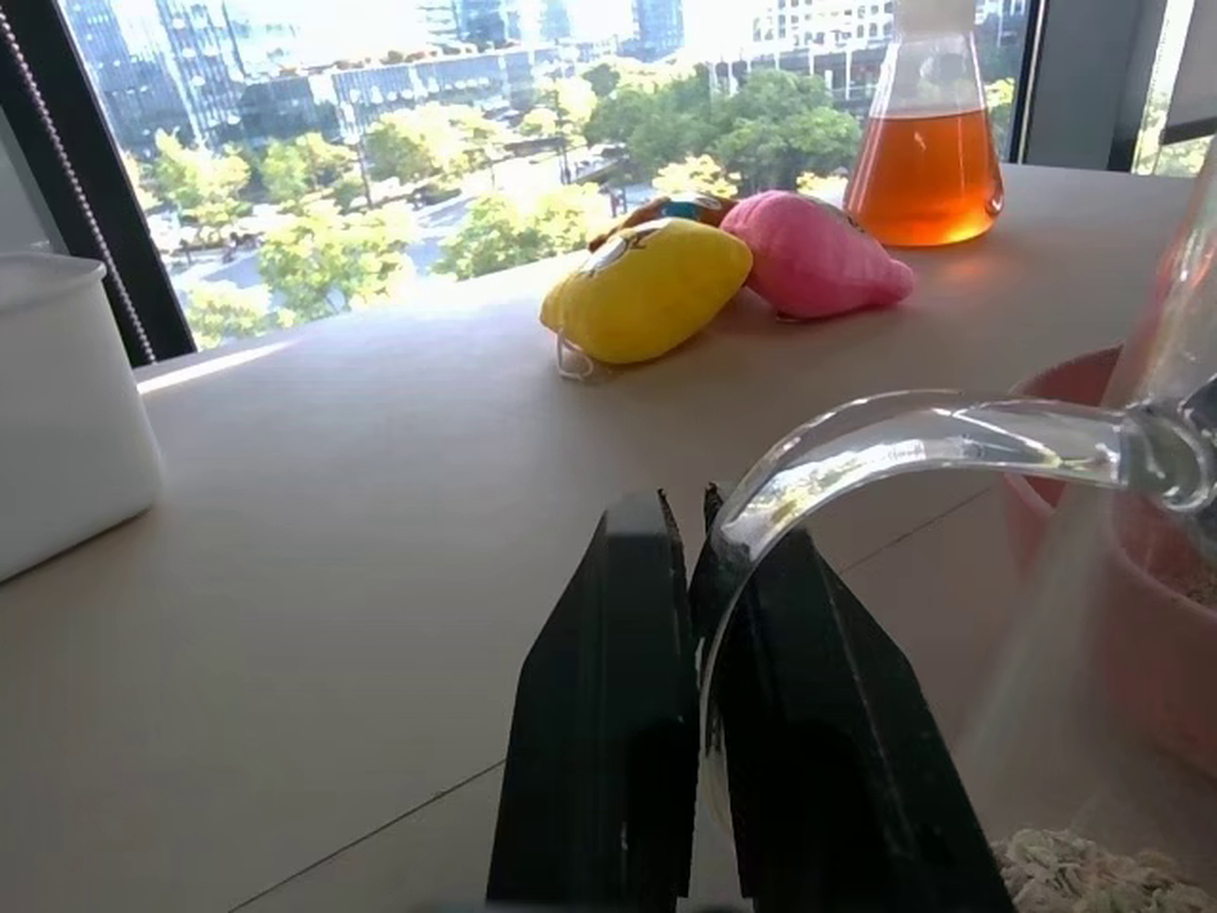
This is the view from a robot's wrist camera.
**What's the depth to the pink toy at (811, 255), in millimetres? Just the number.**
400

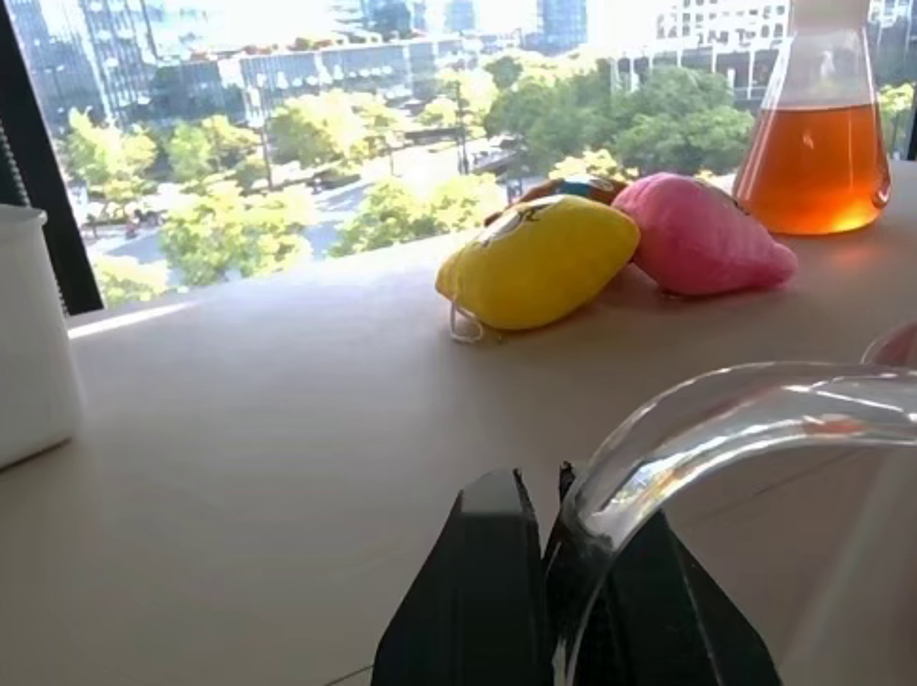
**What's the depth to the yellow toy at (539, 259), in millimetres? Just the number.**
395

